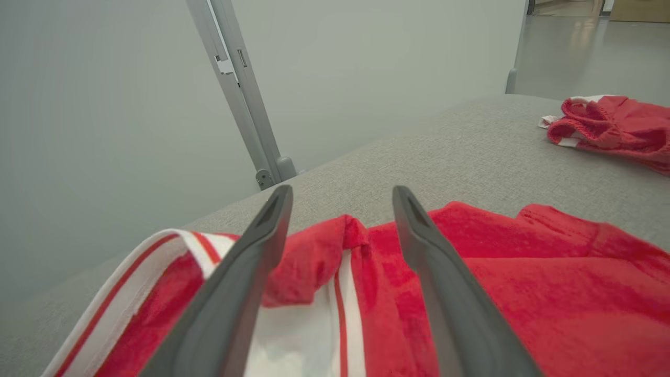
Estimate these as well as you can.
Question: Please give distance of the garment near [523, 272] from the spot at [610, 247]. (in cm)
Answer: 5.3 centimeters

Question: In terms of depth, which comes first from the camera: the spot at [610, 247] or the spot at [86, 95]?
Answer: the spot at [610, 247]

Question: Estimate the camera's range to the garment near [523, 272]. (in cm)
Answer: 15.0 centimeters

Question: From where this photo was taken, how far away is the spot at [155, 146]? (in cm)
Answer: 50.0 centimeters

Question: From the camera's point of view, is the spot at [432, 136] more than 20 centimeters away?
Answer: yes

